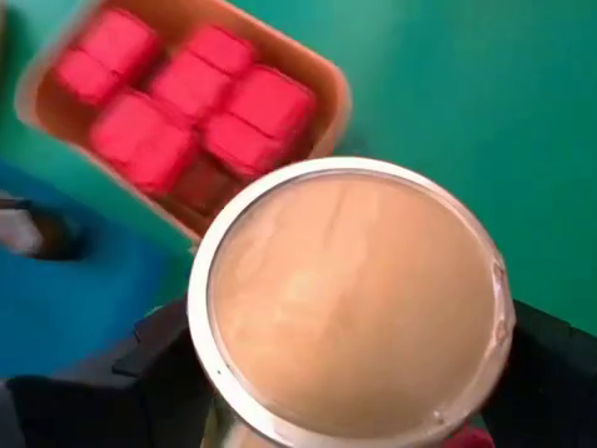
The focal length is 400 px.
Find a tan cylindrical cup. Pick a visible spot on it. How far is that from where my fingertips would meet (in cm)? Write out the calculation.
Where the fingertips would meet: pixel (334, 299), depth ≈ 11.0 cm
Tan cylindrical cup: pixel (350, 293), depth ≈ 7.5 cm
Forward = object depth - fingertip depth = 7.5 - 11.0 = -3.5 cm
Right of the fingertips ≈ 0.0 cm
Down from the fingertips ≈ -0.7 cm
Distance = sqrt(forward^2 + right^2 + down^2) = sqrt((-3.5)^2 + 0.0^2 + (-0.7)^2) = 3.6 cm
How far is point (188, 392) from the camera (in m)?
0.076
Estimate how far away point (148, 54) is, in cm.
27.2
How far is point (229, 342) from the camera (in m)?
0.072
